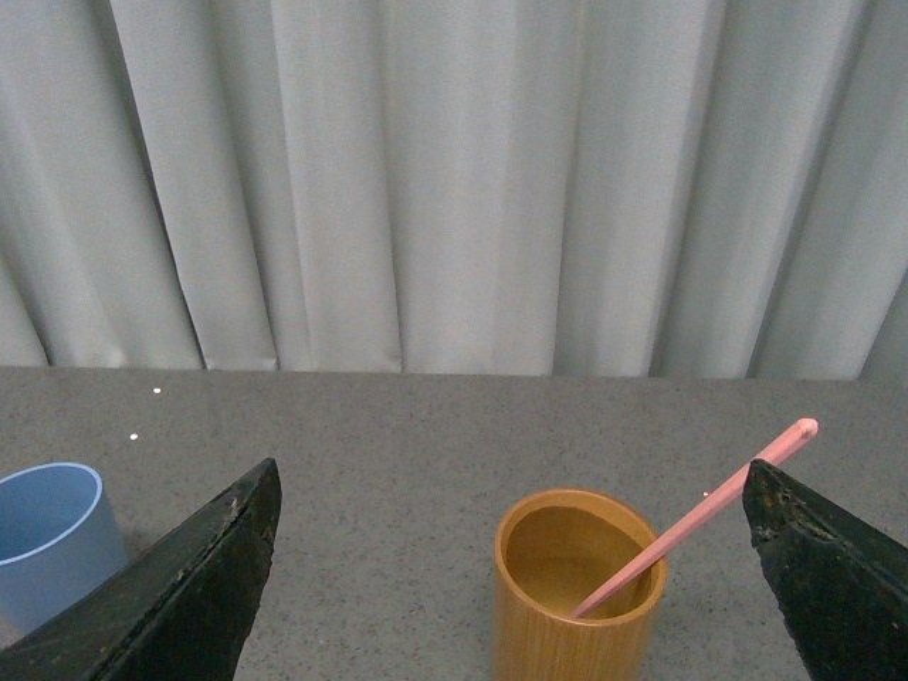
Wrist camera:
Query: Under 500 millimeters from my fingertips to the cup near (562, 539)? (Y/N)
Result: Y
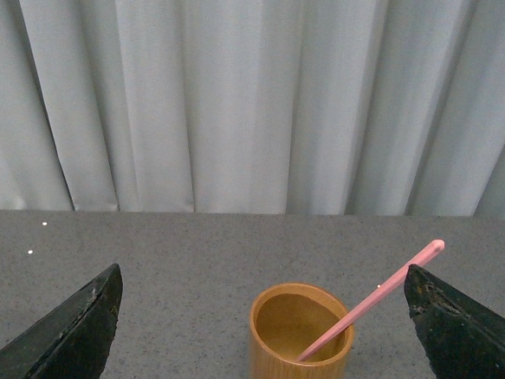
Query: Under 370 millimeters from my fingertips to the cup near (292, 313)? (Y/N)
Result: Y
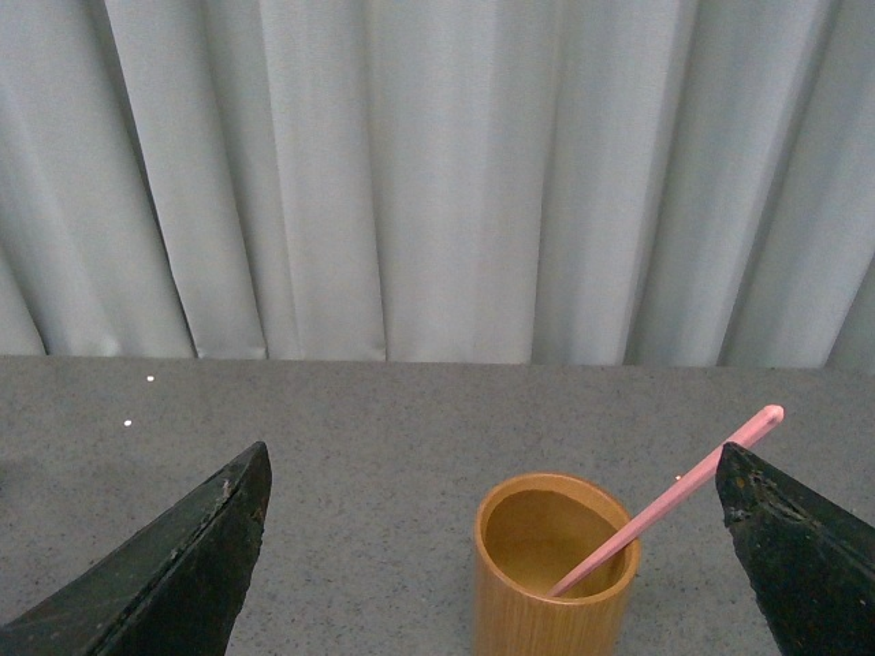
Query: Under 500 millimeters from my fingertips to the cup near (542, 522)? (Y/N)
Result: Y
